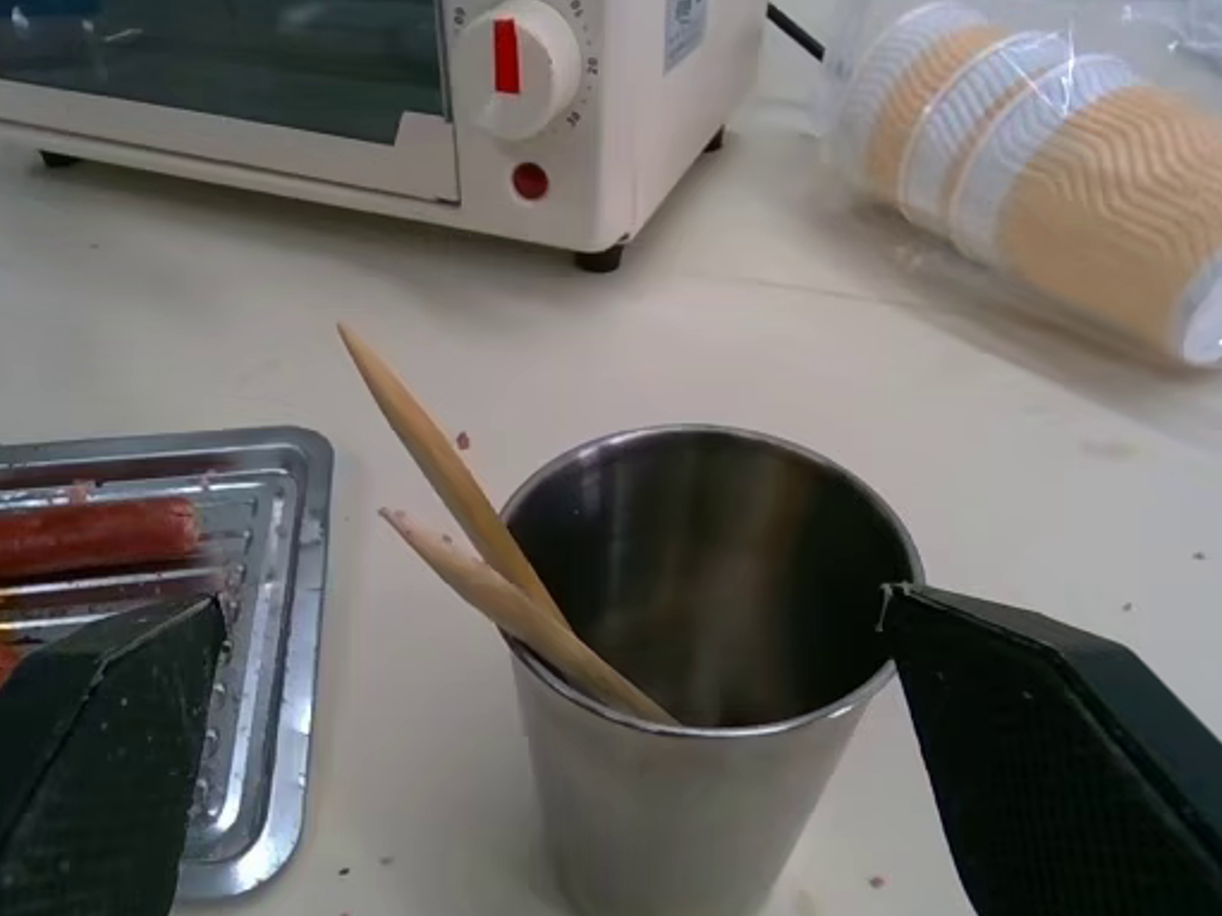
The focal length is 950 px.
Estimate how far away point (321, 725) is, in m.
0.22
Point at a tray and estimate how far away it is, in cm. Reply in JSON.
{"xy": [259, 484], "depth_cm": 27.3}
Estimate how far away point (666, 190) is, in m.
0.36
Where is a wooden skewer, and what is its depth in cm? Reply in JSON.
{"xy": [472, 579], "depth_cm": 12.8}
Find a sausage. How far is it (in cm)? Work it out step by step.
Position in the image: (106, 534)
Opposite edges: (19, 516), (26, 577)
Size in pixels = √((26 - 19)² + (577 - 516)²) = 61 px
Physical size ≈ 1.6 cm
Depth = focal length · physical size / size in pixels = 950 · 1.6 / 61 = 24.9 cm
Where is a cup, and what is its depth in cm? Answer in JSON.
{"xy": [716, 558], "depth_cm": 17.0}
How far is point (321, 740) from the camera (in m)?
0.21
